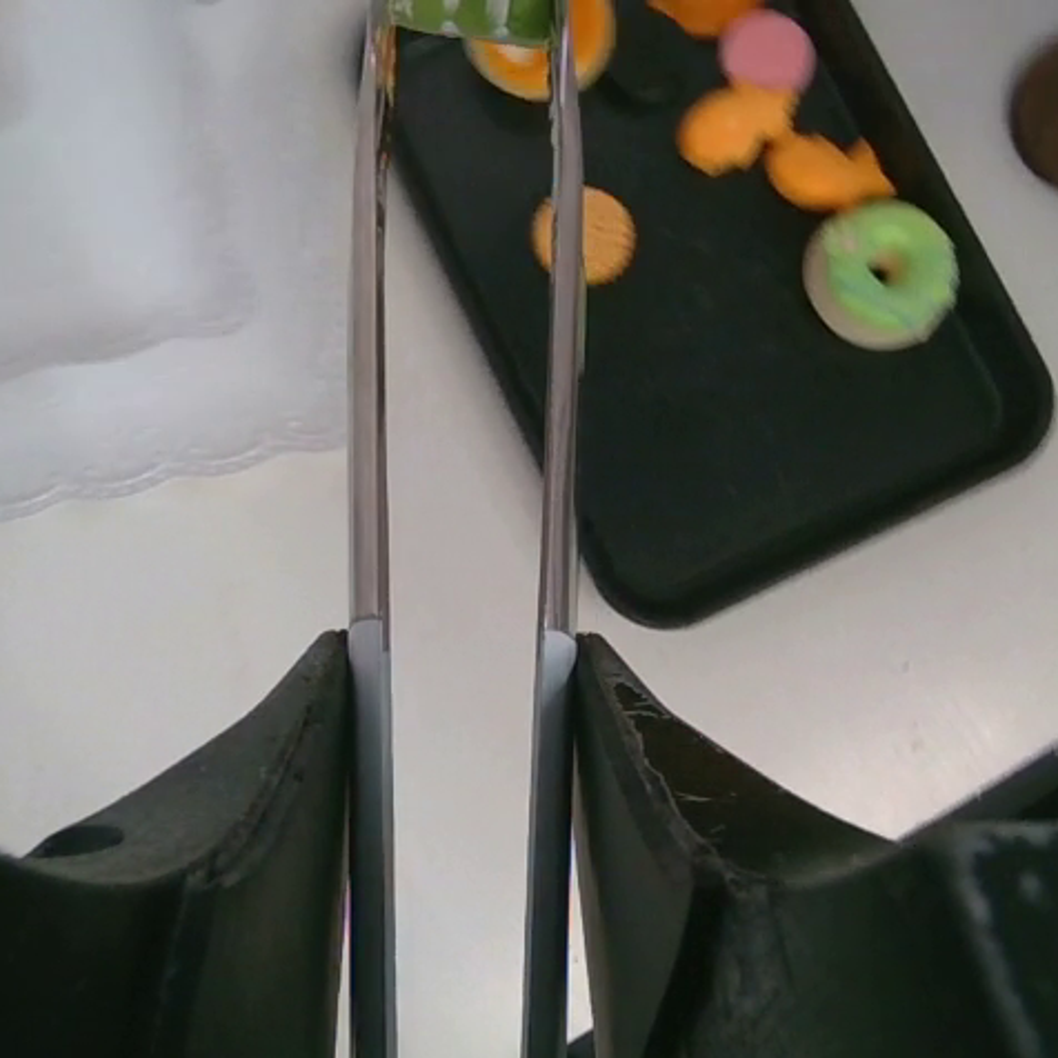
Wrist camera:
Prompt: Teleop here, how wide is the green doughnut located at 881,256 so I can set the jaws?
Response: 0.069 m

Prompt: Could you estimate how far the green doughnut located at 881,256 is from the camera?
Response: 0.458 m

